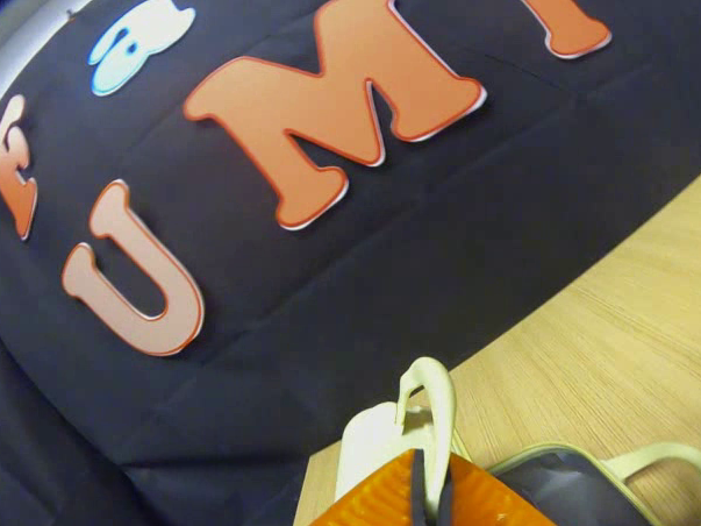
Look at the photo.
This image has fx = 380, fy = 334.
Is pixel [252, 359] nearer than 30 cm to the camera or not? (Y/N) N
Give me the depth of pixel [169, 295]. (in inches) roughly 19.9 in
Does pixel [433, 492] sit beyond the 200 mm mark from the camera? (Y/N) N
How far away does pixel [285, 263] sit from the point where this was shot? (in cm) roughly 49.3 cm
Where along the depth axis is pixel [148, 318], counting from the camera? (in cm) roughly 51.4 cm
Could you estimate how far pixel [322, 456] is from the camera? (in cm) roughly 55.4 cm
